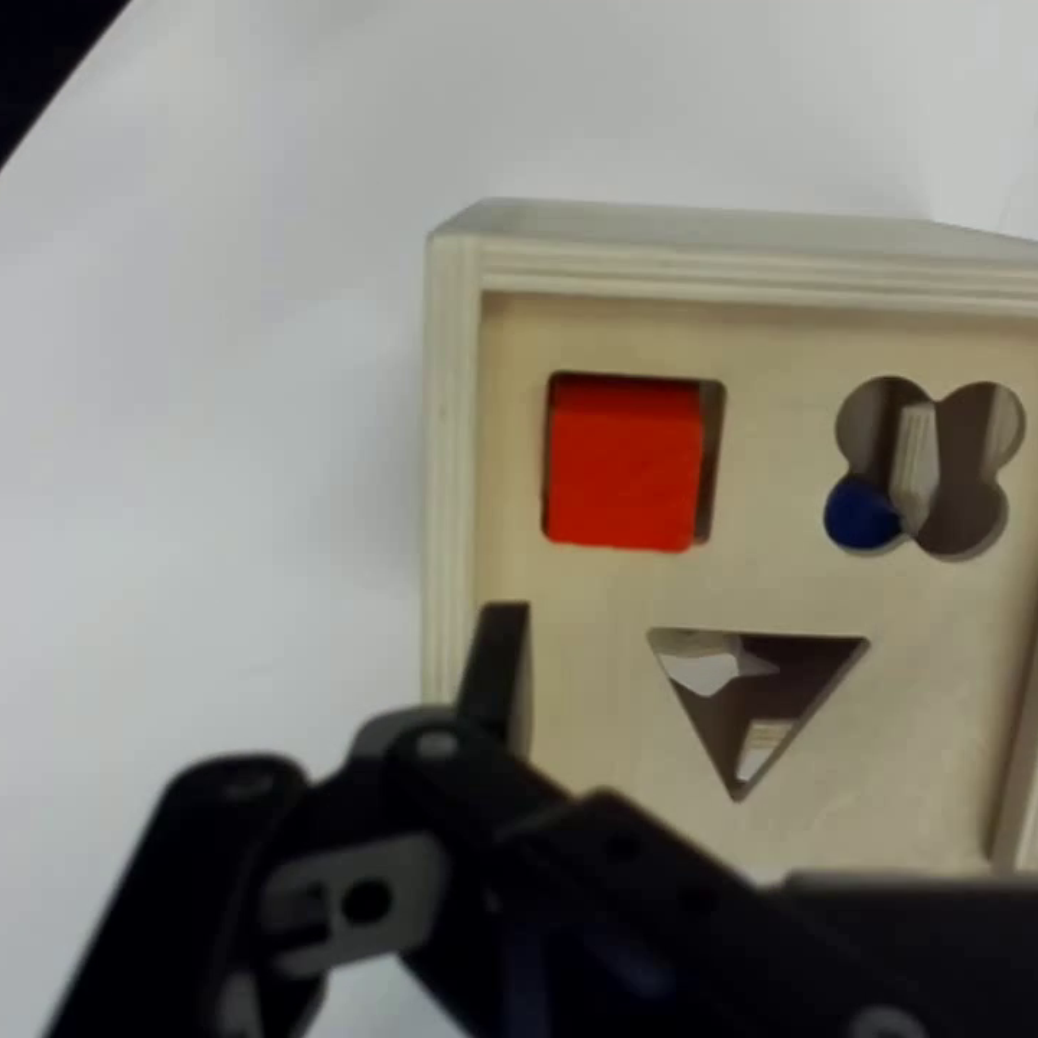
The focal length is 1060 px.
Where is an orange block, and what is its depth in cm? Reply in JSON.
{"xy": [626, 470], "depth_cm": 20.3}
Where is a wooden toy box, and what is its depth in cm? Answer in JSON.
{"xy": [779, 575], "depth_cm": 22.1}
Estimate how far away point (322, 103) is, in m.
0.305
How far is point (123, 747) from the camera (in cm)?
36.9
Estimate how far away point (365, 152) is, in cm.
31.0
